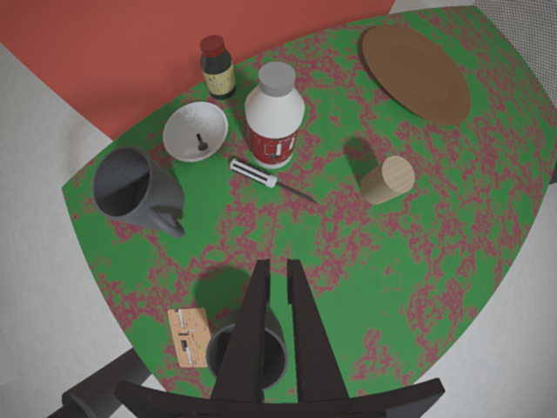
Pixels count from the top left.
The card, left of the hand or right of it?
left

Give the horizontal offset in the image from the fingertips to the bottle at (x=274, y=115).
0.3 centimeters left

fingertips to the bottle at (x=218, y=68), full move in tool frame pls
7.6 centimeters left, then 14.3 centimeters up, then 21.6 centimeters forward

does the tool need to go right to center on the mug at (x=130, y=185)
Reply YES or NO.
NO

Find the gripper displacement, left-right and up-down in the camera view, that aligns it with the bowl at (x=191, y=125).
12.5 centimeters left, then 6.9 centimeters up

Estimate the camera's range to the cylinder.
25.7 centimeters

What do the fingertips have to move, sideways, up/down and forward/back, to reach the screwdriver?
2.3 centimeters left, then 0.2 centimeters up, then 20.0 centimeters forward

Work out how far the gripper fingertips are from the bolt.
24.2 centimeters

